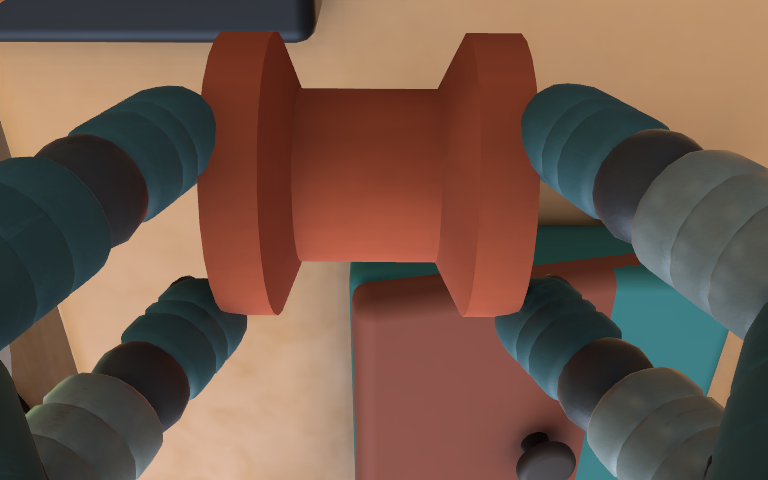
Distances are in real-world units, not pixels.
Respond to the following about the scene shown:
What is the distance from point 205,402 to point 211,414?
0.034 ft

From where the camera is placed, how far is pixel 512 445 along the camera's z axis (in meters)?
0.38

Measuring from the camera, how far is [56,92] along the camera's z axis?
1.093ft

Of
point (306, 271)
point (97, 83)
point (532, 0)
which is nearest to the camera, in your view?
point (532, 0)

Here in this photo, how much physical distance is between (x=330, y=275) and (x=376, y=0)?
145mm

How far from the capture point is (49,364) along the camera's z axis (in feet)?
4.95

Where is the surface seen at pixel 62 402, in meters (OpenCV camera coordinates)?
(-0.047, 0.024, 0.108)

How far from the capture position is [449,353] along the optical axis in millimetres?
331

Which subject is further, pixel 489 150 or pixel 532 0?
pixel 532 0

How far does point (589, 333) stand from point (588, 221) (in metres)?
0.26

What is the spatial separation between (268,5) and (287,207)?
17.2 centimetres

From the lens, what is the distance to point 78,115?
1.113 ft

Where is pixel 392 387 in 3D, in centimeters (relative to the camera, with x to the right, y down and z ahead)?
(0.4, 6.7, 33.5)

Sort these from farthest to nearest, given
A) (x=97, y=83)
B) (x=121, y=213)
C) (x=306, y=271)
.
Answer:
1. (x=306, y=271)
2. (x=97, y=83)
3. (x=121, y=213)

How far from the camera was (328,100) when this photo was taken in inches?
5.02

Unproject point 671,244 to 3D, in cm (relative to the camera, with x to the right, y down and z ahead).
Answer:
(3.4, 0.1, 8.8)

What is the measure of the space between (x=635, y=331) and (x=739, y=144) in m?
0.10

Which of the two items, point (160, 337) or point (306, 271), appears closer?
point (160, 337)

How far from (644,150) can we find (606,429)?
4.2 centimetres

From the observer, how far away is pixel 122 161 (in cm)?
9.7

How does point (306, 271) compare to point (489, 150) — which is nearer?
point (489, 150)

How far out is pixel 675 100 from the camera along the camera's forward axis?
334 mm

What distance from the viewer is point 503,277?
0.12 m
